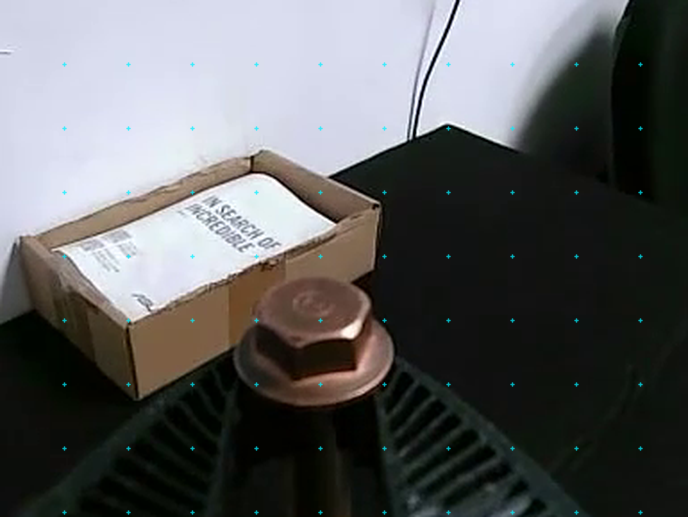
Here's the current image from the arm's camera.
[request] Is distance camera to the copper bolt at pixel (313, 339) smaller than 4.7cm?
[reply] no
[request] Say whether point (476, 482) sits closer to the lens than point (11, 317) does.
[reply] yes
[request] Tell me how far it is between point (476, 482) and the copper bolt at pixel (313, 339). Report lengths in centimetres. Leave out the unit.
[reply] 2.8
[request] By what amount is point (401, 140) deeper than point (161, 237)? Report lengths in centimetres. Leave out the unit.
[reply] 23.8
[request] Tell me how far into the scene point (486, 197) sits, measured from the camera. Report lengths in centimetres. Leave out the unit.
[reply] 62.5
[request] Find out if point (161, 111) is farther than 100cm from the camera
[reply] no
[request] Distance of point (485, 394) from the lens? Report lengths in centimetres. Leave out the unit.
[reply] 44.4
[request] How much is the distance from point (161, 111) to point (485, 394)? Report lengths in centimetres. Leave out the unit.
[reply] 24.9
